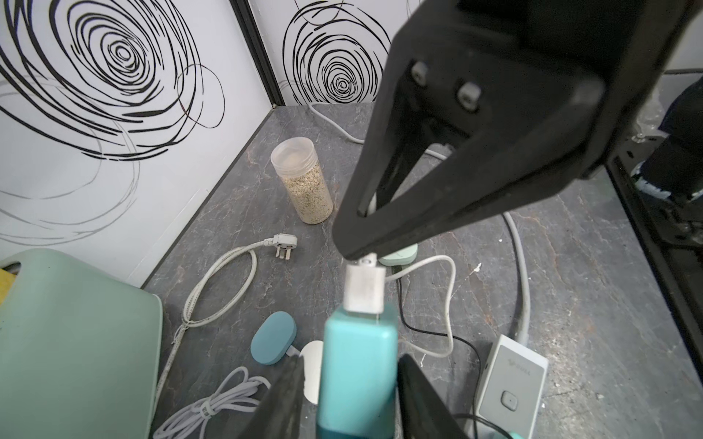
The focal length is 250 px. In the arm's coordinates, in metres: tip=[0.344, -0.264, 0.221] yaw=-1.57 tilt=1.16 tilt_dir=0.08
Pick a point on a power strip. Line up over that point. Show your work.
Power strip: pixel (511, 385)
Going straight down, the gripper lands at: (350, 360)
Gap right in the picture ≈ 0.118 m
Gap up in the picture ≈ 0.012 m (as if seen from straight overhead; perspective puts the point's pixel below the landing spot)
Picture right, in the arm's axes = (cos(yaw), sin(yaw)) = (cos(-1.57), sin(-1.57)) = (0.001, -1.000)
Picture up, in the arm's axes = (-sin(yaw), cos(yaw)) = (1.000, 0.001)
Move = gap right × picture right + gap up × picture up = 0.118 × (0.001, -1.000) + 0.012 × (1.000, 0.001) = (0.012, -0.118) m
Goal = tip + move = (0.344, -0.264) + (0.012, -0.118) = (0.356, -0.382) m
Length of the move = √(0.012² + (-0.118)²) = 0.119 m
Lined up before the move (within 0.02 m)? 0.119 ≥ 0.02, so no
